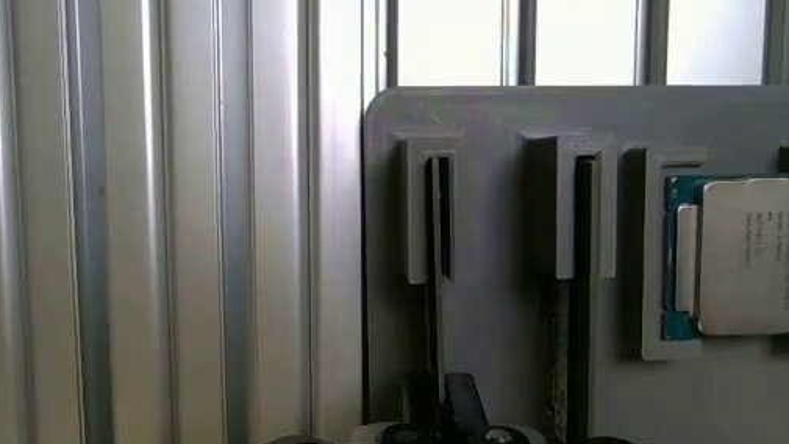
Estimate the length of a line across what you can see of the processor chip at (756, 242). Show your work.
Actual size ≈ 4.3 cm
Edge pixels: (755, 177), (758, 335)
Size in the image = √((758 - 755)² + (335 - 177)²) = 158 px
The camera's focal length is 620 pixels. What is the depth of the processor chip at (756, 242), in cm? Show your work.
Distance from the camera = focal length · actual size / size in the image = 620 · 4.3 / 158 = 16.9 cm
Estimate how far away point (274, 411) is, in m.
0.177
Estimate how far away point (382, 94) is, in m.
0.166
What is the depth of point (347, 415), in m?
0.177
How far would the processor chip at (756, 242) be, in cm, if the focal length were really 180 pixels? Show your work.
Distance from the camera = focal length · actual size / size in the image = 180 · 4.3 / 158 = 4.9 cm
